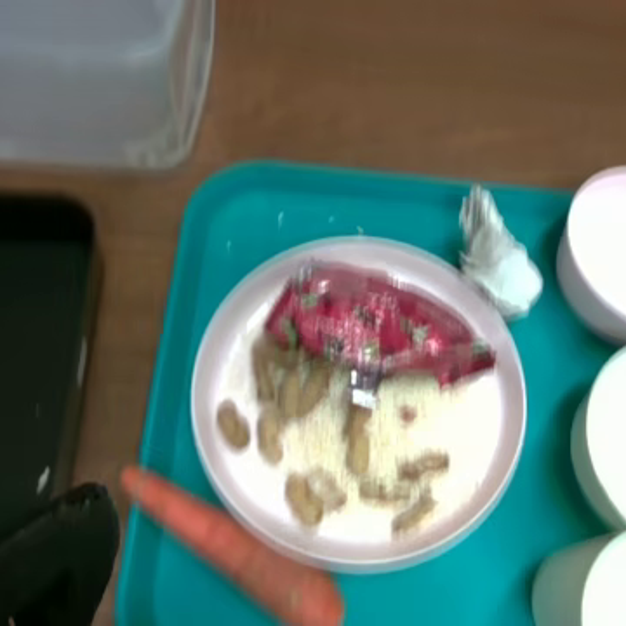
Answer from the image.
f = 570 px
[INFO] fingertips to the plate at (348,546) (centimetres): 21.1
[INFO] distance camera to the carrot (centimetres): 26.2
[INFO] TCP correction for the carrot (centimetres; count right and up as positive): (-4.3, -15.9)
